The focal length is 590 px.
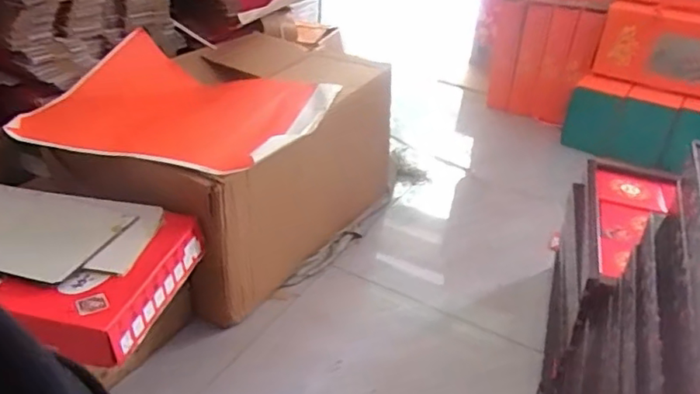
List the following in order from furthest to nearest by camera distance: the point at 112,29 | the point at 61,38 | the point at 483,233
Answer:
the point at 483,233
the point at 112,29
the point at 61,38

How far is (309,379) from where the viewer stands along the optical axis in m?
1.08

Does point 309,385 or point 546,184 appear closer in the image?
point 309,385

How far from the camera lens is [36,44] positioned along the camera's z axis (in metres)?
1.17

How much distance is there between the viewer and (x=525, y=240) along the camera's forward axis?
1.48 meters

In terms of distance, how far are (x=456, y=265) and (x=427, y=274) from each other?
0.09m

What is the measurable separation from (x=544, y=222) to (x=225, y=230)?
0.88 metres

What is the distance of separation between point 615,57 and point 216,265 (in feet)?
5.07

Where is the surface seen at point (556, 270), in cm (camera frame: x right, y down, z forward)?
(46.5, 16.5, 132.4)

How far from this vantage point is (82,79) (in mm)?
1290

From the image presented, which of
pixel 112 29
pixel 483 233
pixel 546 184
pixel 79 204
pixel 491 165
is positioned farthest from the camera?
pixel 491 165

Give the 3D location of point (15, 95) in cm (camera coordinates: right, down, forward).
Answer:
(-74.9, -22.7, 131.7)

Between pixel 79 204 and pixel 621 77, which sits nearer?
pixel 79 204

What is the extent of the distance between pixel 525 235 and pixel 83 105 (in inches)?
42.99

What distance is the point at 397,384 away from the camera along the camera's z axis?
109.7 centimetres

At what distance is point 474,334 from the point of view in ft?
4.04

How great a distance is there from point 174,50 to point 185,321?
77.3 centimetres

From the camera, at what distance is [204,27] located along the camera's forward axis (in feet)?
5.24

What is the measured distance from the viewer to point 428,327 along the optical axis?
1.24 metres

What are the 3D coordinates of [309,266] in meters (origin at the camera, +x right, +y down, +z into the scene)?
(-0.093, 0.158, 1.341)

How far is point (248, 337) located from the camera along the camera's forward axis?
1.15 metres

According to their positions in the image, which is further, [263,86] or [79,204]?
[263,86]

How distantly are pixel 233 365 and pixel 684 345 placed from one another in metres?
0.77
